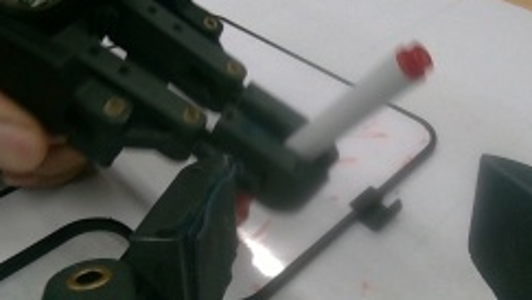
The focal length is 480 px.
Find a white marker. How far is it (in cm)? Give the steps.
Location: (399, 73)
Endpoints: (296, 152), (426, 51)
Size in pixels = √((426 - 296)² + (152 - 51)²) = 165 px
Physical size ≈ 5.1 cm
Distance from the camera = focal length × physical size / size in pixels = 480 × 5.1 / 165 = 14.8 cm
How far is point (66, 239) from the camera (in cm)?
19.8
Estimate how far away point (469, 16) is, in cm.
38.5
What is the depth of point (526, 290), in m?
0.085
